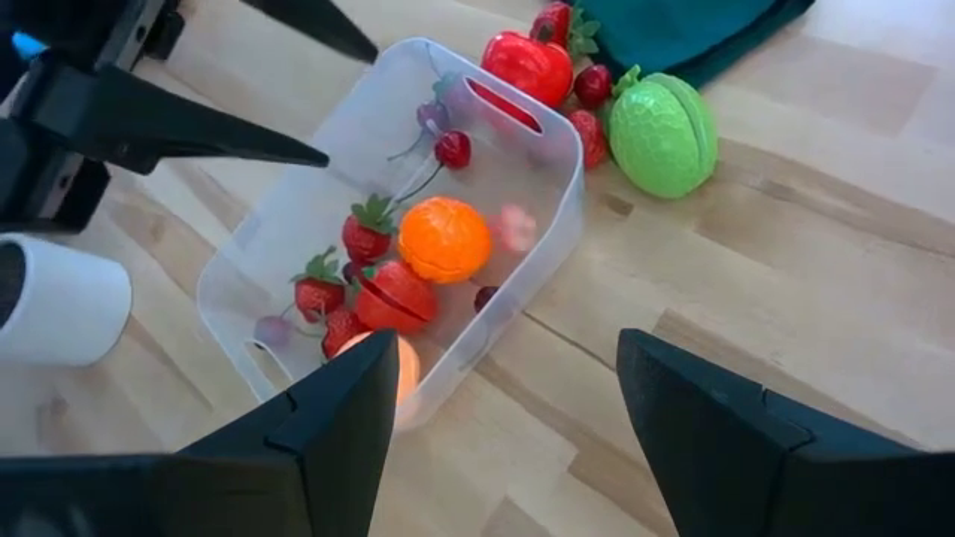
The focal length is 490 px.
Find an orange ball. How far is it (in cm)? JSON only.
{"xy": [445, 231], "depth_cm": 26.3}
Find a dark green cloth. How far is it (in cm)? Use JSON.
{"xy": [684, 38], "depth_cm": 28.5}
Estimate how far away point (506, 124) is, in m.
0.286
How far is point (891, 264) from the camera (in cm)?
22.9
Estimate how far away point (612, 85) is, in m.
0.293
